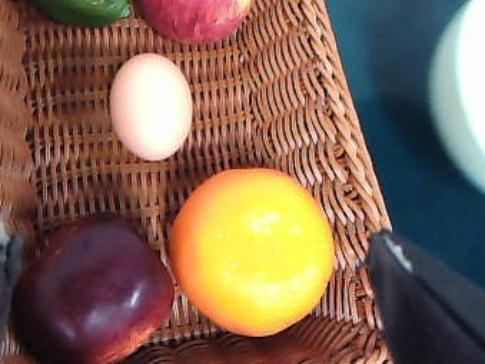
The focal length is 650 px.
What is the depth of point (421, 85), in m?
0.427
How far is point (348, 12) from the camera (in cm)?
43.6
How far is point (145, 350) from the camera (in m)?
0.317
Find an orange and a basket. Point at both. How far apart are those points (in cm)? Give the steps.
Orange: pixel (249, 238), depth ≈ 28.9 cm
Basket: pixel (40, 161), depth ≈ 34.2 cm
Difference across the image ≈ 11.0 cm
Depth difference = 34.2 − 28.9 = 5.3 cm
Distance = √(difference across the image² + depth difference²) = √(11.0² + 5.3²) = 12.2 cm
